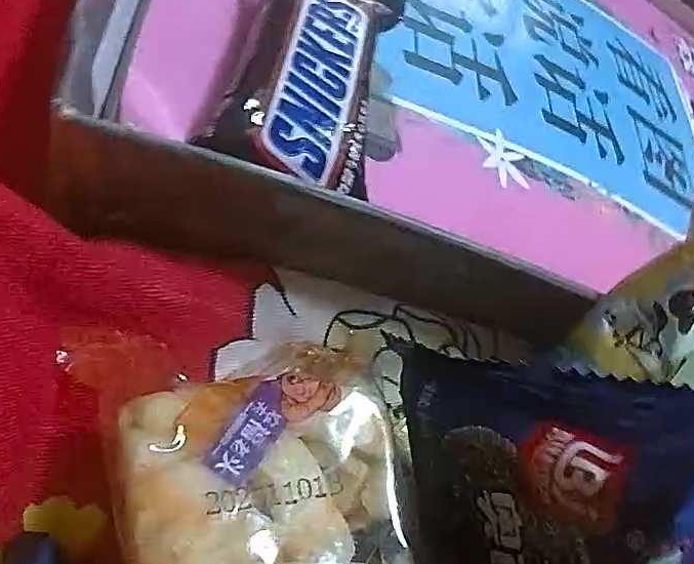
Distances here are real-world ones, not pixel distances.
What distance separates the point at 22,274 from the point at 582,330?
11.0cm

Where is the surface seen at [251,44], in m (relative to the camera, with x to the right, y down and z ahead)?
(-0.019, -0.054, 0.134)

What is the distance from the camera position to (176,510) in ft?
0.265

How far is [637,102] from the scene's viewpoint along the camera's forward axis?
234mm

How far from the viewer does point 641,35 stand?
0.268 meters

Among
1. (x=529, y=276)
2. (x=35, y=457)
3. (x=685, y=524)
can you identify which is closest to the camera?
(x=685, y=524)

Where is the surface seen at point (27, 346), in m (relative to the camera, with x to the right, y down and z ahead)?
(-0.054, 0.010, 0.098)

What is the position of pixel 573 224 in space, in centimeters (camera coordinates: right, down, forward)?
(6.8, -1.9, 18.0)

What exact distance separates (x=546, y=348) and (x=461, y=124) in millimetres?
66

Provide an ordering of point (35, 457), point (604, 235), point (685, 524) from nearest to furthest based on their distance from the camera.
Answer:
point (685, 524)
point (35, 457)
point (604, 235)

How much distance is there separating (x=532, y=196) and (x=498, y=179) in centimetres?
1.2

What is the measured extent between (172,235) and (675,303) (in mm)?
101

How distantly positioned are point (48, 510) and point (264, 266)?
6.1 cm

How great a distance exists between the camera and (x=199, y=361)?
0.370 ft

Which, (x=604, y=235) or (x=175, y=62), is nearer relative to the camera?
(x=175, y=62)

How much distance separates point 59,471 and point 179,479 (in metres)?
0.028

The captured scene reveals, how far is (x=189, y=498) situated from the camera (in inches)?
3.22

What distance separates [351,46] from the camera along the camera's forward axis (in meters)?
0.140

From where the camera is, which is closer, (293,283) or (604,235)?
(293,283)

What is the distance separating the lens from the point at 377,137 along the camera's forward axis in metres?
0.158

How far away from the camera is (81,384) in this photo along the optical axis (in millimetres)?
101

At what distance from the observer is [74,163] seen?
9.9 centimetres

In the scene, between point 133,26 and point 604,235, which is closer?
point 133,26
